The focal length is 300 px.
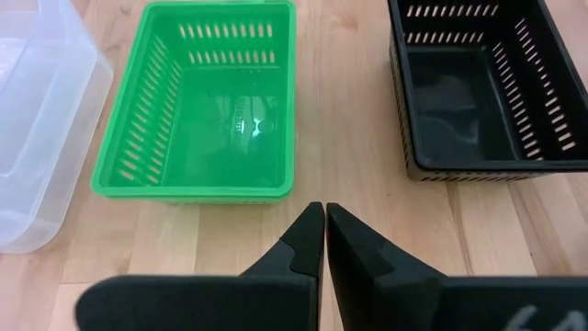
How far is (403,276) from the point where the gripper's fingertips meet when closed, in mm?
53

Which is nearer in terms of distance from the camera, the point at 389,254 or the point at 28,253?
the point at 389,254

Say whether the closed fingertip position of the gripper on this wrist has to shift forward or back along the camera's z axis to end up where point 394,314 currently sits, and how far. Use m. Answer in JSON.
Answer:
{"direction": "back", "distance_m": 0.060}

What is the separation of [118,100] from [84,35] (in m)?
0.100

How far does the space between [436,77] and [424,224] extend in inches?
5.31

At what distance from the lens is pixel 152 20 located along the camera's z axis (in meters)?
0.222

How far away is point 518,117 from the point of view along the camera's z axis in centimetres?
22.7

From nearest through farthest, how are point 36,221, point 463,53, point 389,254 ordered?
point 389,254, point 36,221, point 463,53

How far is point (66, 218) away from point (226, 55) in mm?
183

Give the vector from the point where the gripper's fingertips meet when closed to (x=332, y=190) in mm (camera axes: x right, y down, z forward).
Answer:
(17, -2, 118)

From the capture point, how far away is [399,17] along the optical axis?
0.715 ft

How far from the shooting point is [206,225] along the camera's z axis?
8.65 inches

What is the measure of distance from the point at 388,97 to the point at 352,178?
0.085 m

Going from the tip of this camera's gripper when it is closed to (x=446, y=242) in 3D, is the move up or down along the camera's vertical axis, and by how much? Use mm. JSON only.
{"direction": "down", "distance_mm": 33}

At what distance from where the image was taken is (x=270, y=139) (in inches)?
9.59

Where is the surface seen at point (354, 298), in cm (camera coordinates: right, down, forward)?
(1.4, 3.1, 7.1)

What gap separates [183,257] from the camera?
0.691ft

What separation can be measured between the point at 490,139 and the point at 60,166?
13.00 inches

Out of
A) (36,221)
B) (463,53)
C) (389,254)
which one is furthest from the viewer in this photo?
(463,53)

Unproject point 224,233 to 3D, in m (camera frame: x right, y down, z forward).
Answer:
(-0.052, 0.047, 0.217)

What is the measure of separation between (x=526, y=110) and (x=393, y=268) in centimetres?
22.8

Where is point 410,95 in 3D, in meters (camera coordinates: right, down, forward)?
(0.074, -0.047, 0.192)

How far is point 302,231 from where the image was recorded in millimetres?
81

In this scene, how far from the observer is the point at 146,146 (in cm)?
21.4

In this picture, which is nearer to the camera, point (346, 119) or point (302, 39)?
point (346, 119)

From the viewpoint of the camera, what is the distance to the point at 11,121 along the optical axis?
17.4 centimetres

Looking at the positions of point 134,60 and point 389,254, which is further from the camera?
point 134,60
